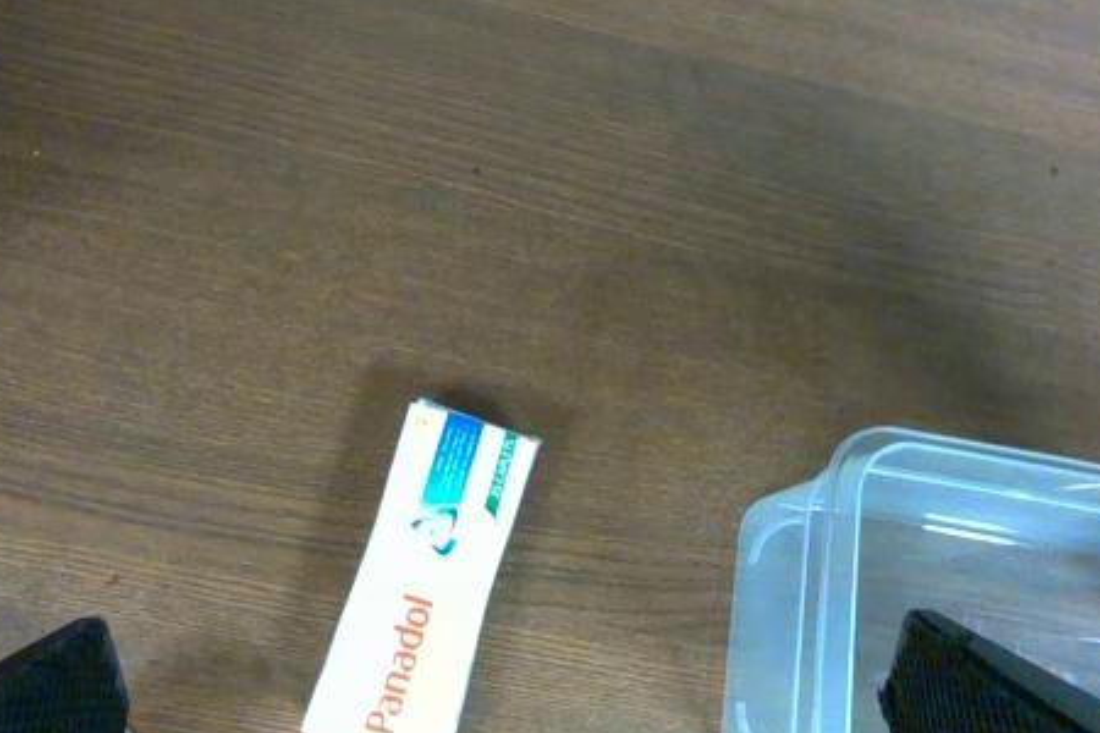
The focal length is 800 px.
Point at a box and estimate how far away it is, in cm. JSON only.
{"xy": [382, 709], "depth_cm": 27.0}
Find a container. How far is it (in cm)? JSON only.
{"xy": [1013, 538], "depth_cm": 34.6}
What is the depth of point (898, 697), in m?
0.094
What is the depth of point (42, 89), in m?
0.342
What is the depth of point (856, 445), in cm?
24.1
